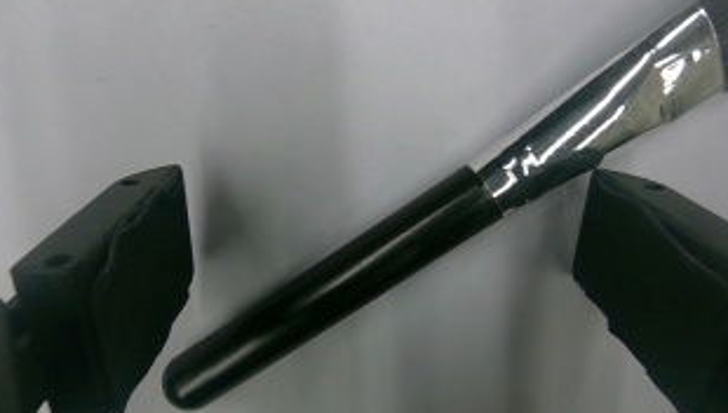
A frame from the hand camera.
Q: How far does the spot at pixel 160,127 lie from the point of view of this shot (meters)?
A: 0.102 meters
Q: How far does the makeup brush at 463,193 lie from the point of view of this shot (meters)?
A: 0.094 meters
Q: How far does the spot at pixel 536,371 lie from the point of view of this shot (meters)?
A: 0.108 meters
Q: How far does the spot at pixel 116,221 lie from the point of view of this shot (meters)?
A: 0.071 meters
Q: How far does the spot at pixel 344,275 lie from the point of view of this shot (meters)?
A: 0.097 meters
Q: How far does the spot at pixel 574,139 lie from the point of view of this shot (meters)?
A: 0.094 meters
